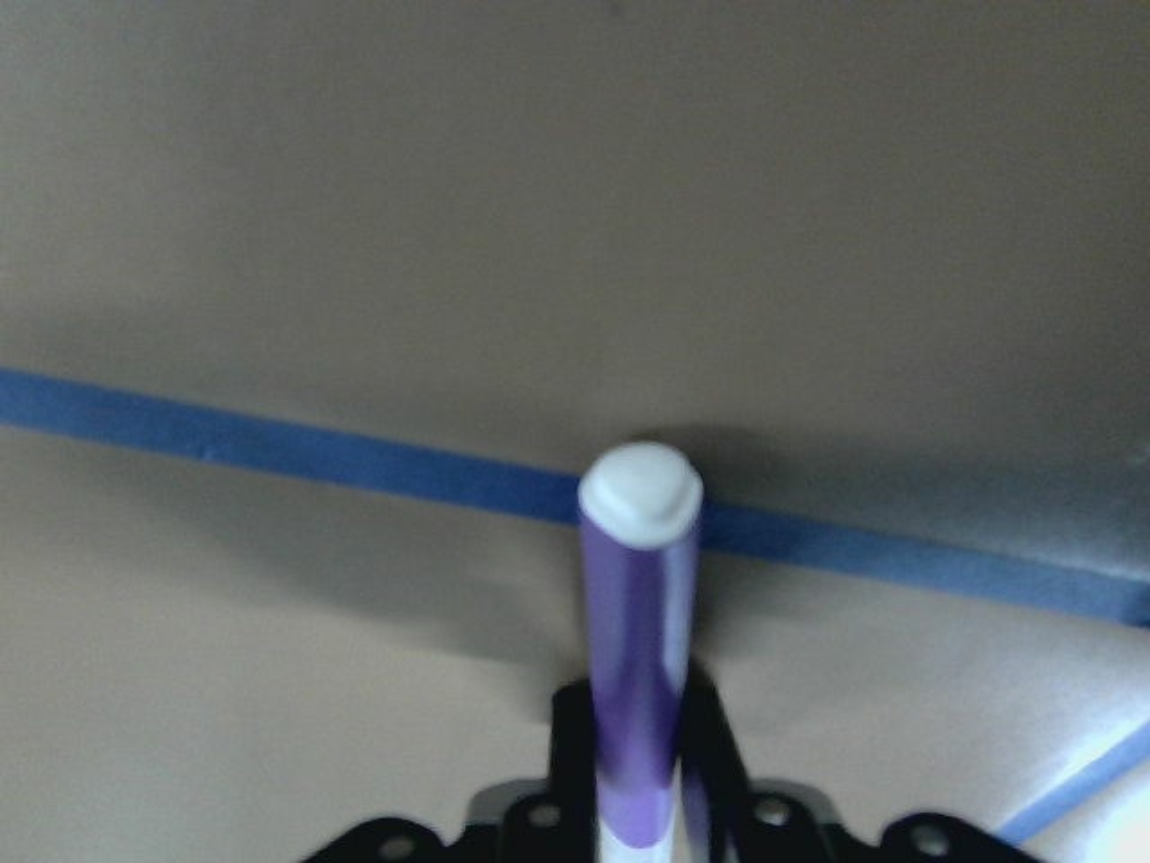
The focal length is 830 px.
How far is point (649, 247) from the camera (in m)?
0.094
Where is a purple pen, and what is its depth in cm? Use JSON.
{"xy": [640, 495], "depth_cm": 10.8}
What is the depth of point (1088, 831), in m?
0.199
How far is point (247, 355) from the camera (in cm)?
10.5
